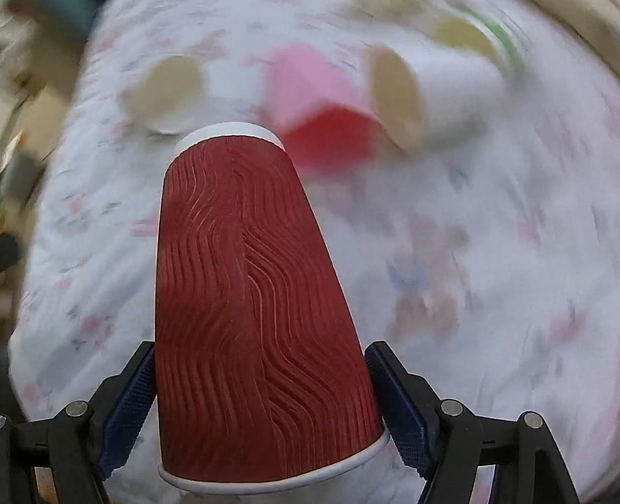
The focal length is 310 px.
how far away is the red ribbed paper cup @ (x=251, y=301) from the camera in this shot
Tell me briefly. If it isn't there, say "can't see it".
Answer: That's 80 mm.
Distance of point (x=100, y=219) from the lens? Tell me briefly.
Answer: The camera is 237 mm from point (x=100, y=219).
